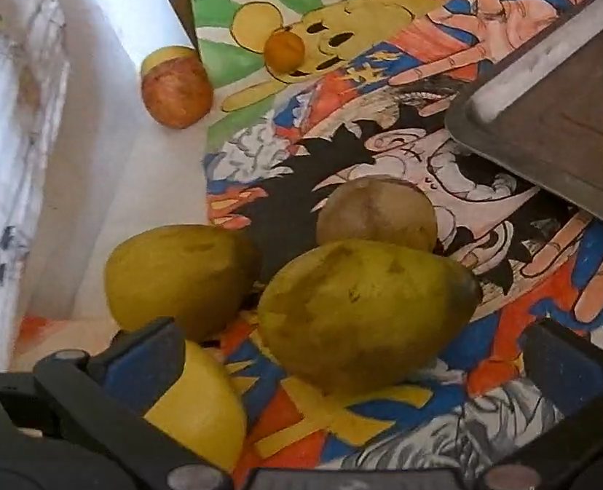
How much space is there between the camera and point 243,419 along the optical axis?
0.186 metres

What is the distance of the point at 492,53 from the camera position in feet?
1.037

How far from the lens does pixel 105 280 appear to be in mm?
234

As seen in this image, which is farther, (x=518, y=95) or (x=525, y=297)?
(x=518, y=95)

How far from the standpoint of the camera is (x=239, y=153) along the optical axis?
374 mm

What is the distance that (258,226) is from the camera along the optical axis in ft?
0.985

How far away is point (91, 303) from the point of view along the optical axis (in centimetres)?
31.3

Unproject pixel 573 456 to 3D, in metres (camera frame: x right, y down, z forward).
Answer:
(0.036, 0.030, 0.063)

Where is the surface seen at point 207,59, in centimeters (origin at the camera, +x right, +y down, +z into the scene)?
(-9.4, -17.7, 49.6)

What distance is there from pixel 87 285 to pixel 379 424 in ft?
0.749

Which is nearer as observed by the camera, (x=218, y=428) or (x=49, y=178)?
(x=218, y=428)

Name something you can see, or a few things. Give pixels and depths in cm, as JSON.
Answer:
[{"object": "brown fruit", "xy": [377, 215], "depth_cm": 20.3}, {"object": "metal tray", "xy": [525, 109], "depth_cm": 26.7}, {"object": "apple", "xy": [177, 87], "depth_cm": 43.5}]

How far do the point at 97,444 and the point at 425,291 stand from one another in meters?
0.113

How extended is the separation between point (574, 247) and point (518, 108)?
0.109 metres

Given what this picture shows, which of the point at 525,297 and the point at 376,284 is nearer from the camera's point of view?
the point at 376,284

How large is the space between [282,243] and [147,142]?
251 millimetres

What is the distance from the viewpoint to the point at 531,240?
208 mm

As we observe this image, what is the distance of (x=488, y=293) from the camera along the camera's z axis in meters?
0.199
